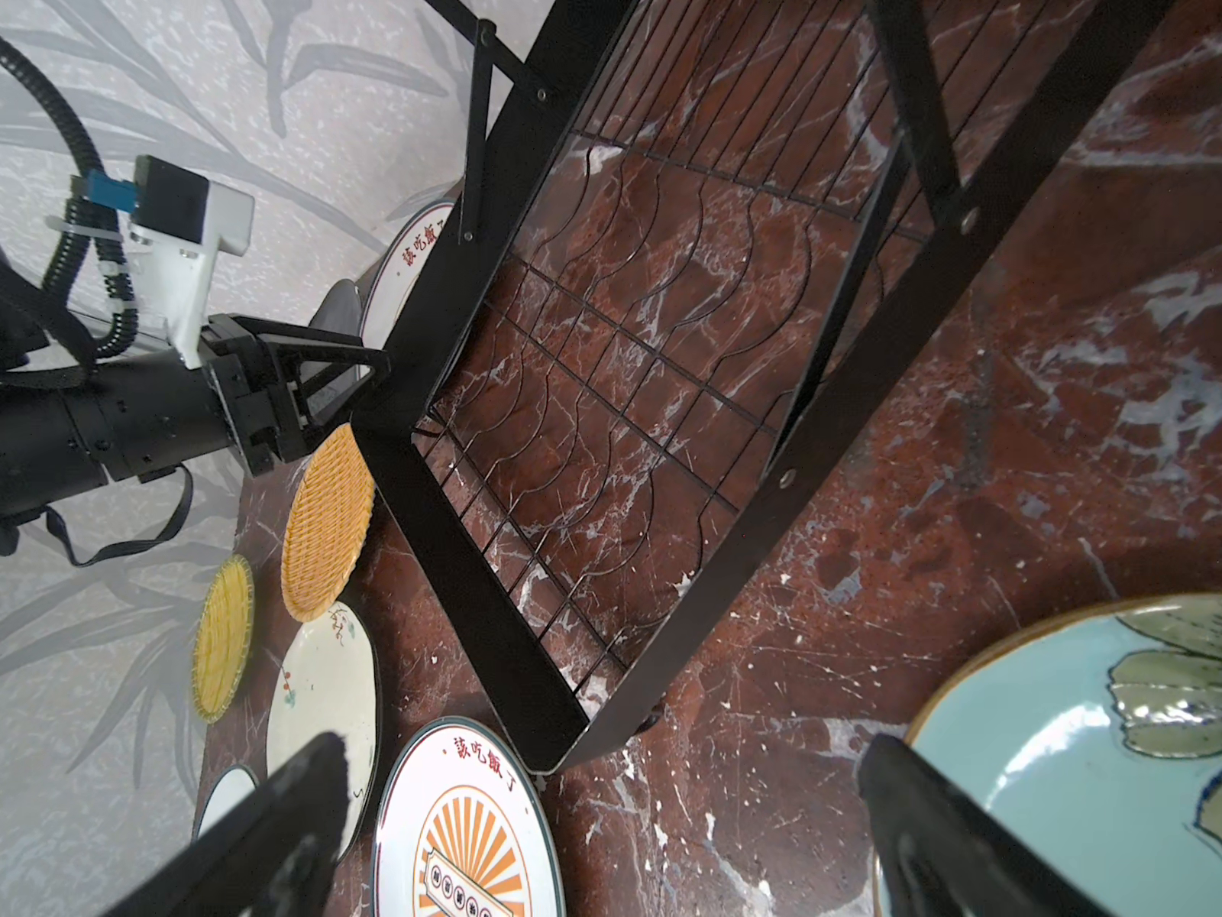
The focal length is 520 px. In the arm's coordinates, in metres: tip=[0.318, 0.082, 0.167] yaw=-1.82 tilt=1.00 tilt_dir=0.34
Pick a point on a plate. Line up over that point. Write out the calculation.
Plate: at (461, 845)
Where the gripper would land: (844, 690)
Gap right in the picture ≈ -0.237 m
Gap up in the picture ≈ -0.096 m
Picture right, in the arm's axes = (cos(yaw), sin(yaw)) = (cos(-1.82), sin(-1.82)) = (-0.247, -0.969)
Picture up, in the arm's axes = (-sin(yaw), cos(yaw)) = (0.969, -0.247)
Move = gap right × picture right + gap up × picture up = -0.237 × (-0.247, -0.969) + (-0.096) × (0.969, -0.247) = (-0.034, 0.253) m
Goal = tip + move = (0.318, 0.082) + (-0.034, 0.253) = (0.284, 0.335) m
Distance to move = √((-0.034)² + 0.253²) = 0.255 m
Lined up before moving (within 0.02 m)? 0.255 ≥ 0.02, so no
